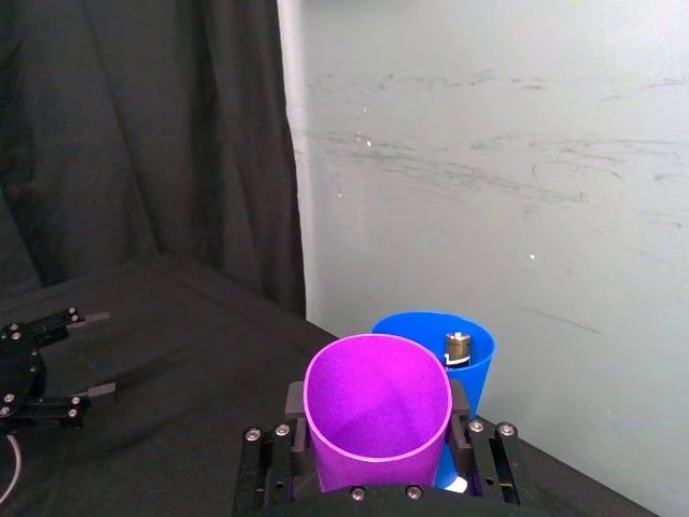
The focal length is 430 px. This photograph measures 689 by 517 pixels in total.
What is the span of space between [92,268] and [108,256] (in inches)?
1.34

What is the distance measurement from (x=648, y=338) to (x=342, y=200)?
0.57 m

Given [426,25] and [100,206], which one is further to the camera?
[100,206]

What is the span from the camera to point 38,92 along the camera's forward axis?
2.104ft

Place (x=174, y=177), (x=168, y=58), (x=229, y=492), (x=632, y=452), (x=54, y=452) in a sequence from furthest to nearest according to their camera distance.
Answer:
(x=174, y=177) → (x=168, y=58) → (x=632, y=452) → (x=54, y=452) → (x=229, y=492)

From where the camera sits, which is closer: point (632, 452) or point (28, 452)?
point (28, 452)

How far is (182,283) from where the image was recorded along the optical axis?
2.325ft

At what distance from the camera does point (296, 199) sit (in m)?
0.92

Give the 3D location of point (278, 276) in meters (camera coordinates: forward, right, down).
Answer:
(0.975, -0.150, 0.039)

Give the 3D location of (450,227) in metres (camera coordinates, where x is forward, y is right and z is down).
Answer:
(0.718, 0.181, -0.053)

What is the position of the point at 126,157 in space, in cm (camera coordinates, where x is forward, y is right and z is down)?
(74.3, -38.3, -17.9)

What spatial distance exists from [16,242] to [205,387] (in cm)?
45.2

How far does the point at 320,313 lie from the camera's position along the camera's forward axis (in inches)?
42.70

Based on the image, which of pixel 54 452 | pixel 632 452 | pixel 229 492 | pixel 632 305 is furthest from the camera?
pixel 632 452

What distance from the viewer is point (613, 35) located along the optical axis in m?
0.48

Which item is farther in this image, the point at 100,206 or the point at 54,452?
the point at 100,206

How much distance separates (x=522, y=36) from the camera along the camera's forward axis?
541mm

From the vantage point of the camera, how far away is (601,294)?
0.58m

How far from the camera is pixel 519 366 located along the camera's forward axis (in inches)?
28.03

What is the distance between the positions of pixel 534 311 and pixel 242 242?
595 mm

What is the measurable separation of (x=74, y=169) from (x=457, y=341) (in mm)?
725

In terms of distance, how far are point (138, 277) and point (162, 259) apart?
0.260 feet

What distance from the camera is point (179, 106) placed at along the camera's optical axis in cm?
76.4
